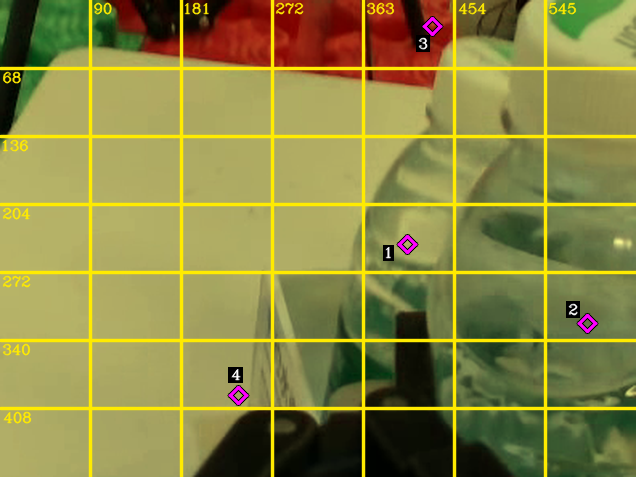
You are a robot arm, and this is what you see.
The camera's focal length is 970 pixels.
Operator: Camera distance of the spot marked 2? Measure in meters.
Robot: 0.148 m
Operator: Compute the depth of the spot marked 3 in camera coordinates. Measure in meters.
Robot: 0.916 m
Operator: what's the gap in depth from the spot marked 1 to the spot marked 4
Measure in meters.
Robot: 0.143 m
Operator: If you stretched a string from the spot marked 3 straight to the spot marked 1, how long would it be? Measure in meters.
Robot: 0.672 m
